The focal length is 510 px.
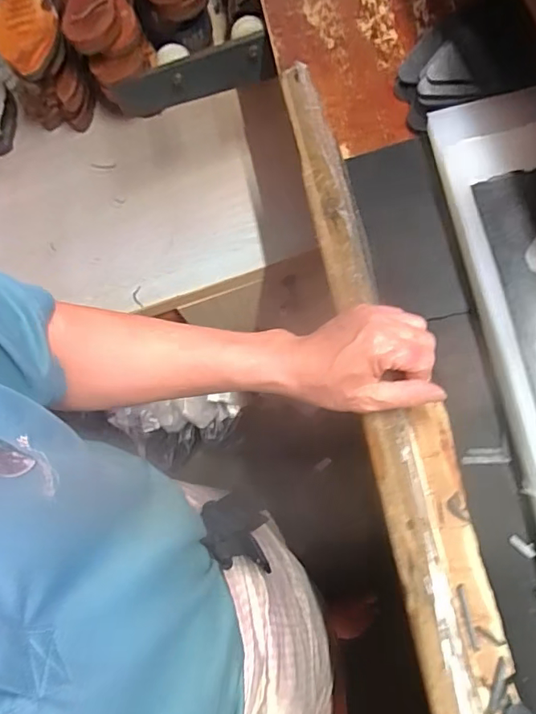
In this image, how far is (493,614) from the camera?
0.353 metres

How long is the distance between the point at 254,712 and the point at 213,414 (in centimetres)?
88.2

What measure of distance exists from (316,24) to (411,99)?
16.9 cm

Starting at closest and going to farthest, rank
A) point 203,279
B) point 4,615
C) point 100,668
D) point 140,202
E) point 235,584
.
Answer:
1. point 4,615
2. point 100,668
3. point 235,584
4. point 203,279
5. point 140,202

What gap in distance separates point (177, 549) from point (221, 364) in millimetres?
148

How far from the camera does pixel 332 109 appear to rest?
1.894 feet

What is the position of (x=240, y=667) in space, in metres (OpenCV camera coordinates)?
(-0.020, 0.232, 0.359)

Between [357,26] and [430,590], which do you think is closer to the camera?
[430,590]

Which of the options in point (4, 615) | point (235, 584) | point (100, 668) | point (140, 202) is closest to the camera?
point (4, 615)

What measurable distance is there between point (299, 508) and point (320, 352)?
0.982 m

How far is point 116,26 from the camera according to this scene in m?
0.833

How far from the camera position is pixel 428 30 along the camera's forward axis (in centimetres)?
57.7

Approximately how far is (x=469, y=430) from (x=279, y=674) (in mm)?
268

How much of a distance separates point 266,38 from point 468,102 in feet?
0.943

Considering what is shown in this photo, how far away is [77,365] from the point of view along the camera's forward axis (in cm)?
41.9

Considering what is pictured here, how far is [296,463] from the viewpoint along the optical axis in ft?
4.364

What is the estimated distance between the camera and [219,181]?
0.839 m

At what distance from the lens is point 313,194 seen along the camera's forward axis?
51.8 cm

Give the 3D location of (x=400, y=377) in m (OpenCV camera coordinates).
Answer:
(0.107, 0.018, 0.400)

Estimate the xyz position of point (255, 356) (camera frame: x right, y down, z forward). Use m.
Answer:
(-0.009, 0.002, 0.416)

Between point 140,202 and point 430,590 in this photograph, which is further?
point 140,202

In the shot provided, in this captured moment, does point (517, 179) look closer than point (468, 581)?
No

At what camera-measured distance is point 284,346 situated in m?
0.422
